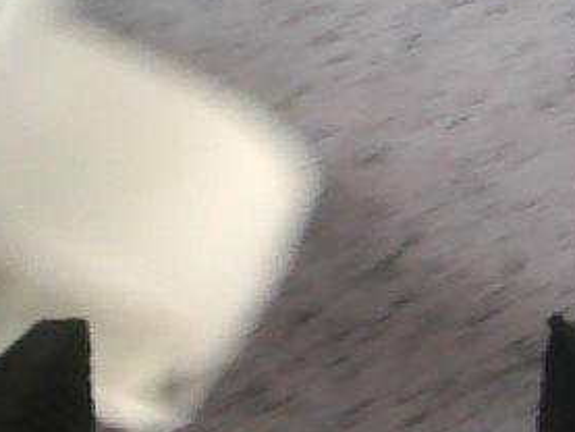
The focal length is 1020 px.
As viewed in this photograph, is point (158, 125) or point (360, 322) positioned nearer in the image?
point (158, 125)

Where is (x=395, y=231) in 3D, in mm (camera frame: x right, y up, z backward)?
(19, -3, -179)

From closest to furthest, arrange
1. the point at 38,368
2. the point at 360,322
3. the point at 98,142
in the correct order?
the point at 38,368 → the point at 98,142 → the point at 360,322

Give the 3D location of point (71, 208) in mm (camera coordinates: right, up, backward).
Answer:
(-25, 1, -122)

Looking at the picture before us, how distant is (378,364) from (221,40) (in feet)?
0.212

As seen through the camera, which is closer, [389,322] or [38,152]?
[38,152]

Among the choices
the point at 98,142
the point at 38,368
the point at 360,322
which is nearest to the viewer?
the point at 38,368

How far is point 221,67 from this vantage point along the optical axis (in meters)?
0.184

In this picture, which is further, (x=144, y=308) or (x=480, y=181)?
(x=480, y=181)

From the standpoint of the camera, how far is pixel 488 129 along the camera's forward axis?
0.188 metres

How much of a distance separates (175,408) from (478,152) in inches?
2.81

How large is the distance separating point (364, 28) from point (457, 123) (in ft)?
0.083

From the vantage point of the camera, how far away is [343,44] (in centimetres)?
18.9

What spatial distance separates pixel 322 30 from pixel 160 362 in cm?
8.0

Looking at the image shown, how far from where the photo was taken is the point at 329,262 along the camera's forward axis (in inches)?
6.91

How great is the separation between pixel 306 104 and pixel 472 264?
0.135ft

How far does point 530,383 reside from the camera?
0.572 ft

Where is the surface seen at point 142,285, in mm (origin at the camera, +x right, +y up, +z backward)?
(-17, -8, -124)

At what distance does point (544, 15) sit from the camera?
0.649 ft

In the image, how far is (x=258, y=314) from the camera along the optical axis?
0.171m

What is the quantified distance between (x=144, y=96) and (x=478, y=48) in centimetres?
9.0

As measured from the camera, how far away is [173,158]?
123 mm

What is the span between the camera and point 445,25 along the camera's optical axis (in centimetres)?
19.4
